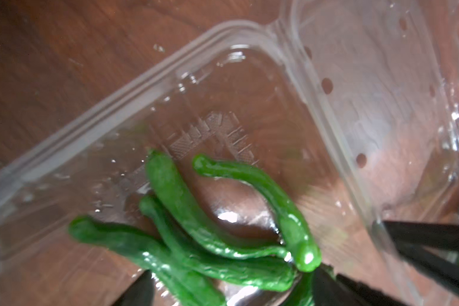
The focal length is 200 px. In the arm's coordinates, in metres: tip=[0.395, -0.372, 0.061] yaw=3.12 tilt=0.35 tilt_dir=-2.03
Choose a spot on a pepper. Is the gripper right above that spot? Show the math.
Pepper: at (192, 288)
Where the gripper would land: (229, 245)
Error right in the image ≈ -0.021 m
Error up in the image ≈ -0.024 m
Image right, in the arm's axes = (cos(yaw), sin(yaw)) = (cos(3.12), sin(3.12)) = (-1.000, 0.022)
Image up, in the arm's axes = (-sin(yaw), cos(yaw)) = (-0.022, -1.000)
Move = error right × image right + error up × image up = -0.021 × (-1.000, 0.022) + (-0.024) × (-0.022, -1.000) = (0.022, 0.024) m
New position = tip + move = (0.395, -0.372) + (0.022, 0.024) = (0.417, -0.348) m
Distance to move = √(0.022² + 0.024²) = 0.033 m
Lined up (within 0.02 m)? 0.033 ≥ 0.02, so no
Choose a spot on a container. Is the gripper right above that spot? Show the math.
Container: at (374, 103)
Where the gripper would land: (229, 245)
Error right in the image ≈ 0.101 m
Error up in the image ≈ 0.079 m
Image right, in the arm's axes = (cos(yaw), sin(yaw)) = (cos(3.12), sin(3.12)) = (-1.000, 0.022)
Image up, in the arm's axes = (-sin(yaw), cos(yaw)) = (-0.022, -1.000)
Move = error right × image right + error up × image up = 0.101 × (-1.000, 0.022) + 0.079 × (-0.022, -1.000) = (-0.103, -0.077) m
New position = tip + move = (0.395, -0.372) + (-0.103, -0.077) = (0.292, -0.449) m
Distance to move = √((-0.103)² + (-0.077)²) = 0.129 m
Lined up (within 0.02 m)? 0.129 ≥ 0.02, so no
